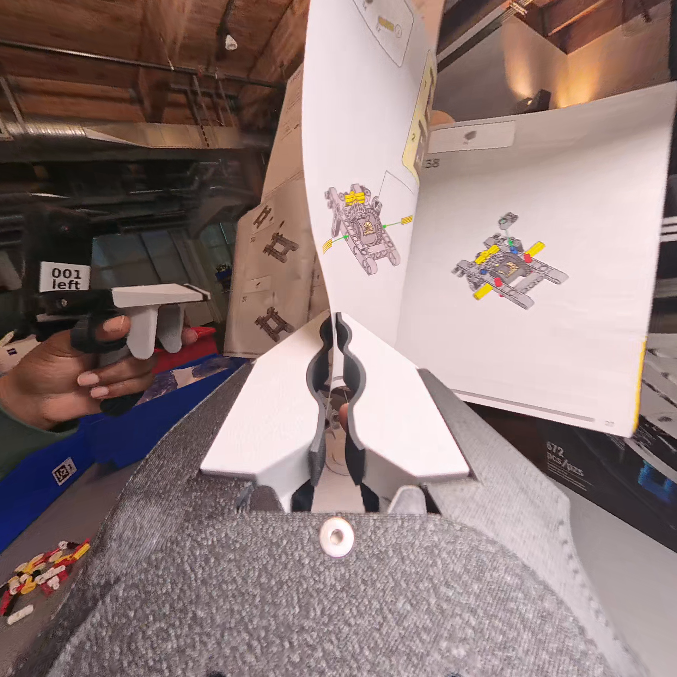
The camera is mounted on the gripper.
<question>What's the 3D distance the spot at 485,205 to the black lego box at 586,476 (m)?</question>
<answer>Roughly 0.255 metres.</answer>
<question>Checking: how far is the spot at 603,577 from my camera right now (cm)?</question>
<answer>Roughly 20.8 centimetres.</answer>
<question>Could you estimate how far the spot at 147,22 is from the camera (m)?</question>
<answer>Roughly 2.552 metres.</answer>
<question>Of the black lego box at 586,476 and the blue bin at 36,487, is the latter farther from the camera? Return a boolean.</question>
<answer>True</answer>
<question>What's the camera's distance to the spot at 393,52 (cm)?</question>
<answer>Roughly 15.1 centimetres.</answer>
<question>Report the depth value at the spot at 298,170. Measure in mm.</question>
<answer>Roughly 358 millimetres.</answer>
